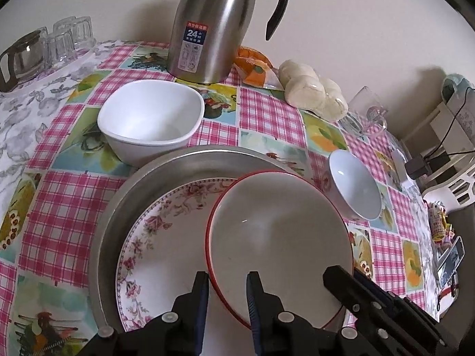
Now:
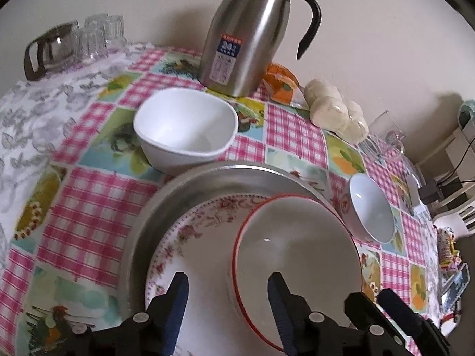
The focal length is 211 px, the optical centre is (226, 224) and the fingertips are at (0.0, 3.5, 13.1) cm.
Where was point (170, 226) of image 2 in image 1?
[136, 219]
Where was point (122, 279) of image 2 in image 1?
[92, 278]
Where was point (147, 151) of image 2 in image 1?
[114, 146]
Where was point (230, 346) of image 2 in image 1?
[212, 339]
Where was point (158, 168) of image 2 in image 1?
[127, 162]
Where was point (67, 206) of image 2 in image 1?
[43, 211]
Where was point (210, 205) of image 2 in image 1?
[176, 193]
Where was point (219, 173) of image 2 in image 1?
[185, 159]
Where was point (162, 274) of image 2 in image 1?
[132, 269]
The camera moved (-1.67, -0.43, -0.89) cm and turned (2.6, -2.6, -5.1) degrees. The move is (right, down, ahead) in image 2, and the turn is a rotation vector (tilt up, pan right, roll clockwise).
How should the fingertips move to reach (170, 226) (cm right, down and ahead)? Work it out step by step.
Same point in image 1: (136, 219)
Lens distortion: too large to triangulate
Depth ≈ 16.1 cm
Right of the camera = (x - centre x) * depth / focal length = (170 - 226) * 16.1 / 211 = -4.3 cm
Down from the camera = (y - centre y) * depth / focal length = (226 - 224) * 16.1 / 211 = 0.2 cm
Offset = (right, down, depth) - fingertips = (-4.3, 0.2, 16.1) - (0.0, 3.5, 13.1) = (-4.3, -3.3, 3.0) cm
Is that point where the fingertips would close? no
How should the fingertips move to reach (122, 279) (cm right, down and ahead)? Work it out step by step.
Same point in image 1: (92, 278)
Lens distortion: too large to triangulate
Depth ≈ 13.0 cm
Right of the camera ≈ -7.2 cm
Down from the camera ≈ 3.8 cm
Offset = (right, down, depth) - fingertips = (-7.2, 3.8, 13.0) - (0.0, 3.5, 13.1) = (-7.2, 0.3, -0.1) cm
Is that point where the fingertips would close? no
